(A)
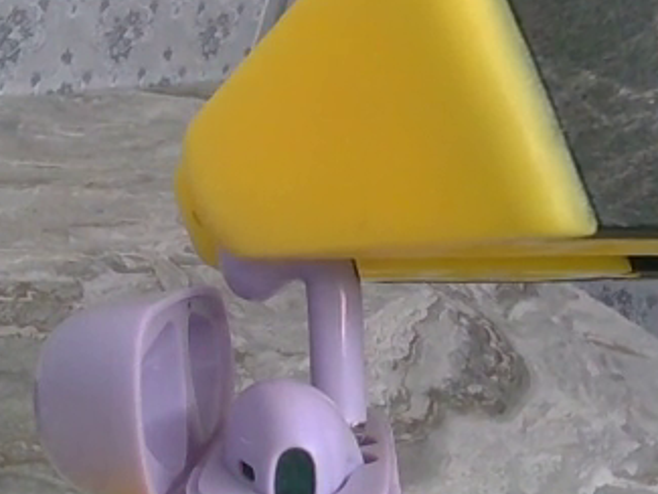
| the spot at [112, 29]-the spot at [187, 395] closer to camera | spot at [187, 395] |
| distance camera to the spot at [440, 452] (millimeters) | 412 |
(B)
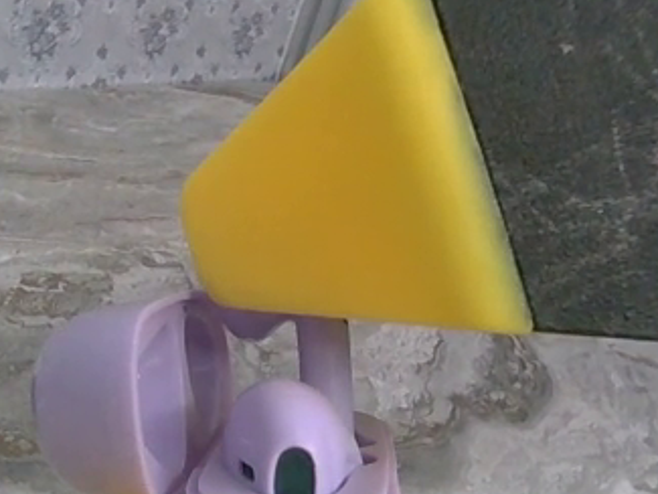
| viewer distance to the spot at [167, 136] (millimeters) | 611 |
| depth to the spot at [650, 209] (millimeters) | 66 |
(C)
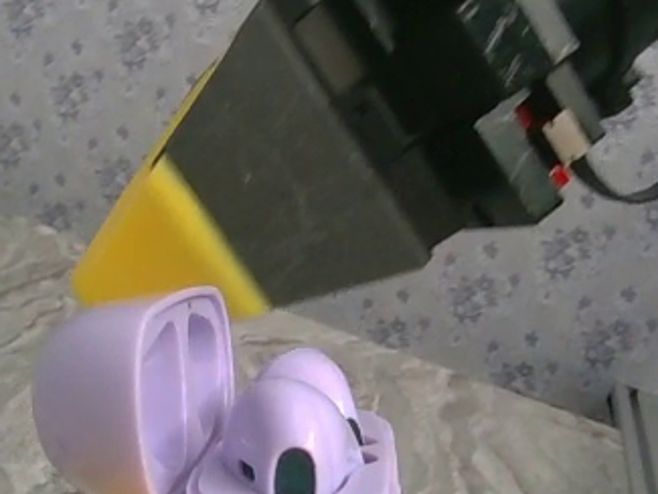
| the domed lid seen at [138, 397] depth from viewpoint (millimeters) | 65 |
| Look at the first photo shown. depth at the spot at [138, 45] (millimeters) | 710 |
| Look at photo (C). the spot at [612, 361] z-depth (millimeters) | 691 |
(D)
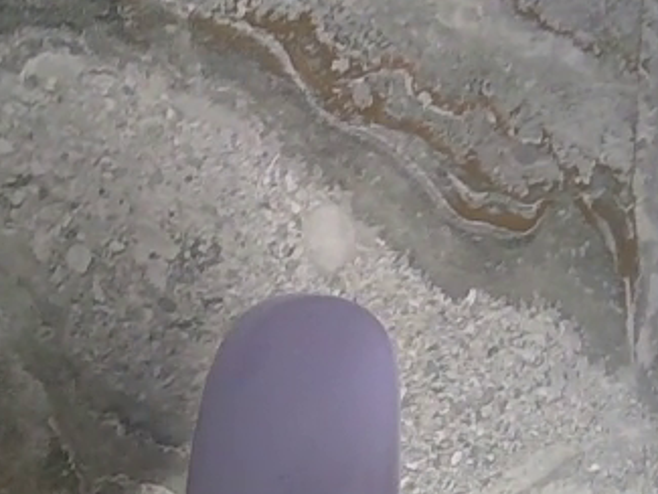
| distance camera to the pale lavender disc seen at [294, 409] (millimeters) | 67 |
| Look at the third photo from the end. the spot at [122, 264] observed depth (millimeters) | 450 |
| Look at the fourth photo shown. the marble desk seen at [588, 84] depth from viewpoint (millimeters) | 207 |
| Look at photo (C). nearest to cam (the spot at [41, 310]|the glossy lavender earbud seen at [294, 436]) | glossy lavender earbud seen at [294, 436] |
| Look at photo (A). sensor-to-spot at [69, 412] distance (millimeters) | 75 |
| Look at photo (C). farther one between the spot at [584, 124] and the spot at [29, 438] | spot at [29, 438] |
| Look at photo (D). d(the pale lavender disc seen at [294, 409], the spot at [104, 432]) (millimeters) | 62 |
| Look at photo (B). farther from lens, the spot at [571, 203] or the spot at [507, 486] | spot at [507, 486] |
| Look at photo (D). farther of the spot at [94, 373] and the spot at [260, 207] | spot at [260, 207] |
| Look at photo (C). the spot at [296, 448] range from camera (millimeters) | 66 |
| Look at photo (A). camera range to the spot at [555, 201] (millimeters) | 63 |
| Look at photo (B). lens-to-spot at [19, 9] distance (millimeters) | 583 |
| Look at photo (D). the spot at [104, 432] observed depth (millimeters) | 118 |
